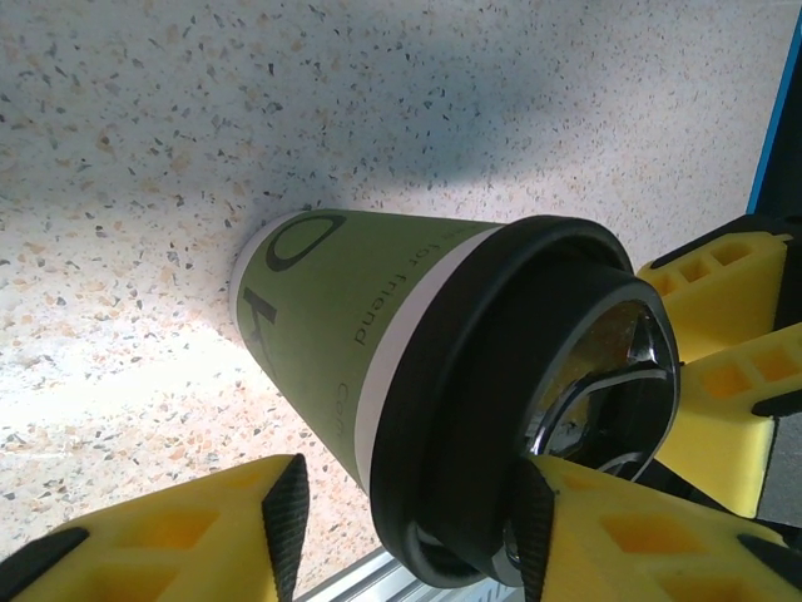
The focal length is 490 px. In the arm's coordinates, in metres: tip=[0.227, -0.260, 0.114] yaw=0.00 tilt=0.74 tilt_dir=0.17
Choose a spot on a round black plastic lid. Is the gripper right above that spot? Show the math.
Round black plastic lid: pixel (504, 418)
Where the gripper would land: (407, 479)
Error right in the image: about 0.009 m
Error up in the image: about 0.017 m
Image right, in the arm's axes = (cos(yaw), sin(yaw)) = (cos(0.00), sin(0.00)) = (1.000, 0.000)
Image up, in the arm's axes = (-sin(yaw), cos(yaw)) = (0.000, 1.000)
Move = error right * image right + error up * image up = 0.009 * (1.000, 0.000) + 0.017 * (0.000, 1.000) = (0.009, 0.017) m
New position = tip + move = (0.227, -0.260) + (0.009, 0.017) = (0.236, -0.243) m
Length of the move = sqrt(0.009^2 + 0.017^2) = 0.019 m
Lined up (within 0.02 m)? 0.019 < 0.02, so yes
